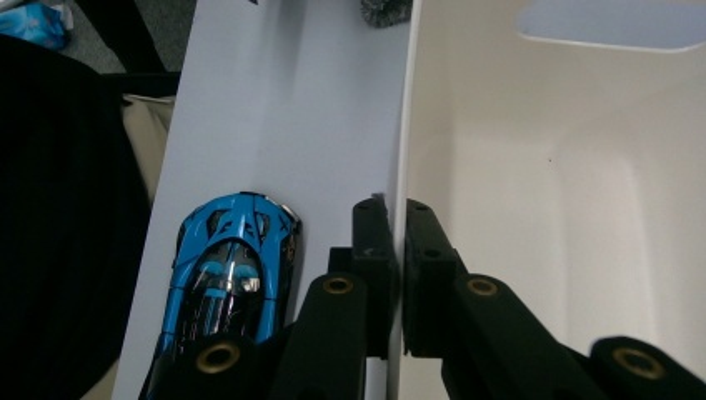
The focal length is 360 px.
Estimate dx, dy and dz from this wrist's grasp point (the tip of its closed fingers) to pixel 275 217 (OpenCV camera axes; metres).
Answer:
(-0.055, 0.004, 0.106)

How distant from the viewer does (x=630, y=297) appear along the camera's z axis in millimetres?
212

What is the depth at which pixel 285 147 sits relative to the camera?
0.821ft

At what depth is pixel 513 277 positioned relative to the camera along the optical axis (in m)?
0.211

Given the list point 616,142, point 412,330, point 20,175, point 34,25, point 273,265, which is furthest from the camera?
point 34,25

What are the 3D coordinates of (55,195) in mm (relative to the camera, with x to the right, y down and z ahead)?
(-231, -3, 280)

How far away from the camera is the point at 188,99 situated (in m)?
0.262

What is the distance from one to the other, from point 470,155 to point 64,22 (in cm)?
137.2

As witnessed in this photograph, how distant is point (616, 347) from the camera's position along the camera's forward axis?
60mm

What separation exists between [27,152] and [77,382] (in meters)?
0.194

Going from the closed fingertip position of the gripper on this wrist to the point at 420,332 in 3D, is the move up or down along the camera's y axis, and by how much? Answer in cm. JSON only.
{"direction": "down", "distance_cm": 2.3}

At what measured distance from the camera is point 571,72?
19.9 centimetres

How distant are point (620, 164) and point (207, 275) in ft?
0.868

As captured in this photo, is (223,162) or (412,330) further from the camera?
(223,162)

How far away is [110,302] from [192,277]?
160mm

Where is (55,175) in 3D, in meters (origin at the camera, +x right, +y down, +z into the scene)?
(-0.235, -0.019, 0.285)

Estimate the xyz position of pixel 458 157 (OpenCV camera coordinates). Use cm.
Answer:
(6.9, -2.7, 23.4)

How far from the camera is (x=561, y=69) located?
0.650 ft

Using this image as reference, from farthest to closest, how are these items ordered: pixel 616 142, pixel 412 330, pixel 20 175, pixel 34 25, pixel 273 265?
pixel 34 25, pixel 20 175, pixel 616 142, pixel 273 265, pixel 412 330

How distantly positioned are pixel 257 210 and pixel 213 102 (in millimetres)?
97

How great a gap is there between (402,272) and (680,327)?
21.5 centimetres

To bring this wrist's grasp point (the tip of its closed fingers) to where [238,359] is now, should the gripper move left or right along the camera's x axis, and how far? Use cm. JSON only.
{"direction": "left", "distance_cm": 2.7}

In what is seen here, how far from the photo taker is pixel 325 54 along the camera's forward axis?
0.269 m

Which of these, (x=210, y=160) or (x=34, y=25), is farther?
(x=34, y=25)

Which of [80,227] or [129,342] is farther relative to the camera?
[80,227]

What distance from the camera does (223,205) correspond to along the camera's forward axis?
222 mm

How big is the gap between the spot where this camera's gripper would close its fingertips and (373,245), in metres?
0.029
